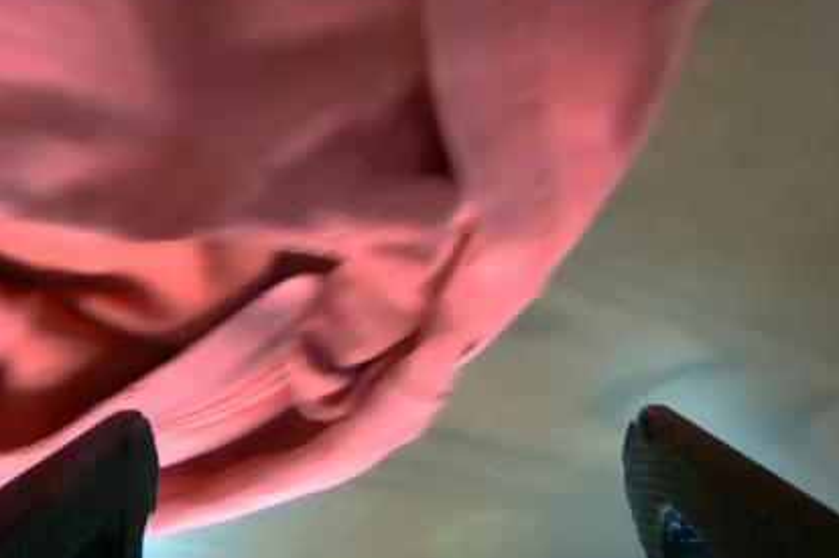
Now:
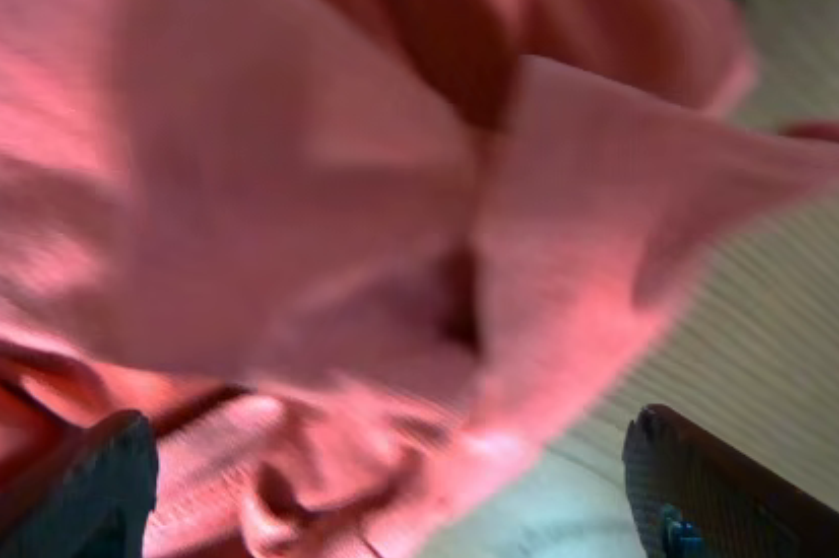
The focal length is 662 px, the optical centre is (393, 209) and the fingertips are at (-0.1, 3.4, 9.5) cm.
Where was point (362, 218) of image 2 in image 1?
[318, 76]
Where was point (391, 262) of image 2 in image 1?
[352, 110]
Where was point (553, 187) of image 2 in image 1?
out of view
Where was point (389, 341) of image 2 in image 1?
[366, 183]
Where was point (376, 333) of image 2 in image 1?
[353, 178]
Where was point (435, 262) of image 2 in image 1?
[396, 104]
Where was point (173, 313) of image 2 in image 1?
[161, 193]
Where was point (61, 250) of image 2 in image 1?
[51, 155]
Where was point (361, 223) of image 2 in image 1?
[319, 82]
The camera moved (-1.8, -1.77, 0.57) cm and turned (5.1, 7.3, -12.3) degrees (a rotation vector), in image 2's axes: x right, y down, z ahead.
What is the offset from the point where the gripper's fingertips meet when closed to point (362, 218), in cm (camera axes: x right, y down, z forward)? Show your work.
Same point in image 1: (318, 76)
Lens distortion: small
Without the rotation = (318, 76) rotated by (-5.1, -7.3, 12.3) degrees = (257, 112)
Parallax in y = 112 - 218 = -106 px
Pixels from centre = 112 - 209 = -97 px
Depth = (focal length × move down - pixels from centre × move ahead) / parallax = (662 × (-1.77) - (-97) × 0.57) / (-106) = (-1171.74 - (-55.29)) / (-106) = -1116.45 / (-106) = 10.5 cm
Right of the camera = (x - centre x) × depth / focal length = (362 - 393) × 10.5 / 662 = -0.5 cm
Down from the camera = (y - centre y) × depth / focal length = (218 - 209) × 10.5 / 662 = 0.1 cm
Offset = (right, down, depth) - fingertips = (-0.5, 0.1, 10.5) - (-0.1, 3.4, 9.5) = (-0.4, -3.3, 1.0) cm
Between the fingers? no
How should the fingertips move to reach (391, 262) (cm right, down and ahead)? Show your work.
Same point in image 1: (352, 110)
Lens distortion: small
Without the rotation = (352, 110) rotated by (-5.1, -7.3, 12.3) degrees = (284, 153)
Parallax in y = 153 - 262 = -109 px
Pixels from centre = 153 - 209 = -56 px
Depth = (focal length × move down - pixels from centre × move ahead) / parallax = (662 × (-1.77) - (-56) × 0.57) / (-109) = (-1171.74 - (-31.92)) / (-109) = -1139.82 / (-109) = 10.5 cm
Right of the camera = (x - centre x) × depth / focal length = (391 - 393) × 10.5 / 662 = 0.0 cm
Down from the camera = (y - centre y) × depth / focal length = (262 - 209) × 10.5 / 662 = 0.8 cm
Offset = (right, down, depth) - fingertips = (0.0, 0.8, 10.5) - (-0.1, 3.4, 9.5) = (0.1, -2.6, 1.0) cm
Between the fingers? no
